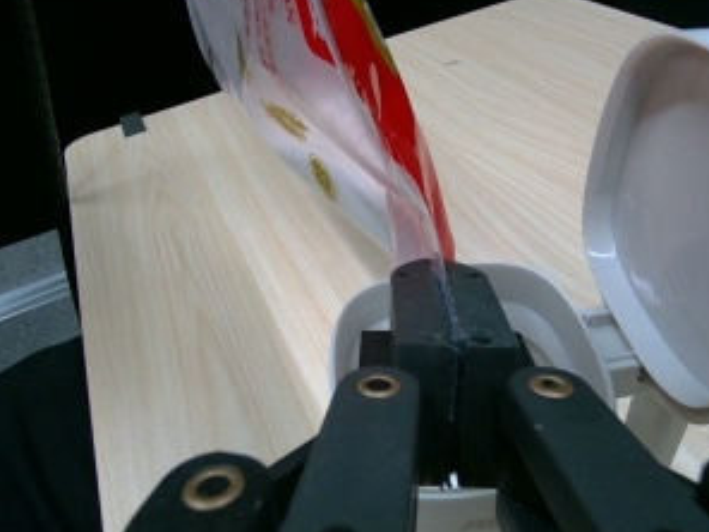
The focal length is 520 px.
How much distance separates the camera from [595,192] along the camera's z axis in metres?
0.148

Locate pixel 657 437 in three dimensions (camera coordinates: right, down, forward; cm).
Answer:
(10.4, 5.9, 17.1)

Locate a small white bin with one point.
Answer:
[355, 319]

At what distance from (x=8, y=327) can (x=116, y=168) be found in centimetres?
101.3

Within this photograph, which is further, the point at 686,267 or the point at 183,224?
the point at 183,224

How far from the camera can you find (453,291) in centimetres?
9.7

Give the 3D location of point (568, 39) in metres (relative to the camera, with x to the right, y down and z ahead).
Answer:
(0.224, -0.237, 0.529)

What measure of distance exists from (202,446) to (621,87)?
232 mm

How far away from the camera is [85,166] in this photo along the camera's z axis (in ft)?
1.595

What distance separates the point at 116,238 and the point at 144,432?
0.179 meters

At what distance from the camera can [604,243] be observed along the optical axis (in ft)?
0.496

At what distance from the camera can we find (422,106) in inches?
18.42

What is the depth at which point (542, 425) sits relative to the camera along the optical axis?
0.205 ft

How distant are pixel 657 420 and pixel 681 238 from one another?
75 millimetres

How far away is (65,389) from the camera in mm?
396

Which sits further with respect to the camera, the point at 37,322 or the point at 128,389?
the point at 37,322

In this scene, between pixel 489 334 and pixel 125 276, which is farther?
pixel 125 276

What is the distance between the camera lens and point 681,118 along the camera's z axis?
4.68 inches
